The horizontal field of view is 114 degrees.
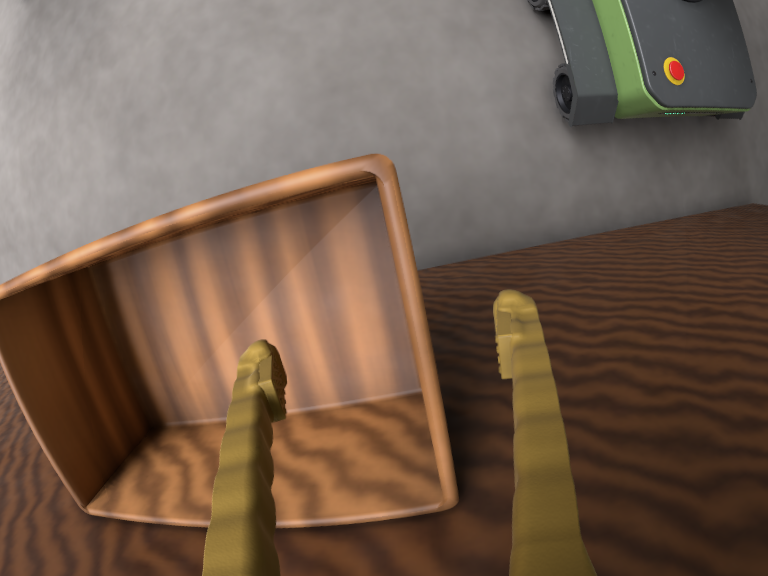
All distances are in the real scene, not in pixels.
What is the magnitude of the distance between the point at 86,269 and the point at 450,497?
1.089 feet

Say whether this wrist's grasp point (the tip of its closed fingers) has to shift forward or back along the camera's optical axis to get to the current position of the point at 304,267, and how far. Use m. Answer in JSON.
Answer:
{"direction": "forward", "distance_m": 0.100}

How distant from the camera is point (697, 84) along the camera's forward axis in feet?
1.416

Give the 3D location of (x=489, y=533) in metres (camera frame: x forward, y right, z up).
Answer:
(0.162, 0.053, -0.123)

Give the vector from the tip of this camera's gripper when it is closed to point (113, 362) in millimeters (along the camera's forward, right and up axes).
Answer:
(110, -243, -43)

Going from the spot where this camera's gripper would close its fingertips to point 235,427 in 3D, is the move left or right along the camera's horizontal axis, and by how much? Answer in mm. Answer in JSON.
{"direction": "left", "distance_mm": 48}

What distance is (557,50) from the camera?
0.637m

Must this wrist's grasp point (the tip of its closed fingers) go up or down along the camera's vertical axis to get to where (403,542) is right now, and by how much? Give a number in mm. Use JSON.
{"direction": "down", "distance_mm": 108}

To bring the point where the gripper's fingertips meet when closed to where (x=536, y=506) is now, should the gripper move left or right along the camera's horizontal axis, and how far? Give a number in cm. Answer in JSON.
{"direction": "right", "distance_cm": 2.6}

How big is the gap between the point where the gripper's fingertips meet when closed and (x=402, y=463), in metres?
0.096

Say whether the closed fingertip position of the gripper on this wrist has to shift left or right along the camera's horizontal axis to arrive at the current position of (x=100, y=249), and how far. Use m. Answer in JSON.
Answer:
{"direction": "left", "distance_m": 0.133}

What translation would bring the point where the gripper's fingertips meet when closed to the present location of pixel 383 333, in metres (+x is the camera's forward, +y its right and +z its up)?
(0.113, -0.002, -0.010)

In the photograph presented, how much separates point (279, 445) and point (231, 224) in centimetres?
16.6

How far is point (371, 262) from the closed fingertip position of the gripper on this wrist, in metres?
0.108

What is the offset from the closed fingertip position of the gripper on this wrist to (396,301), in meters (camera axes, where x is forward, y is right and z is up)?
(0.106, 0.008, 0.014)

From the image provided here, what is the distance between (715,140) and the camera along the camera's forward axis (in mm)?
666

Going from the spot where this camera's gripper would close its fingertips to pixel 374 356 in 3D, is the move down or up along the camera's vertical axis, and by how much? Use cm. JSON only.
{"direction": "down", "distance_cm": 2.8}

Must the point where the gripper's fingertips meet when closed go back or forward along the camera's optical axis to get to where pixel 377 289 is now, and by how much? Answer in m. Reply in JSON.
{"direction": "forward", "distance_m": 0.104}

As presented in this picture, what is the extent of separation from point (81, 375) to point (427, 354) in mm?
278

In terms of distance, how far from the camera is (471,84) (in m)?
0.664
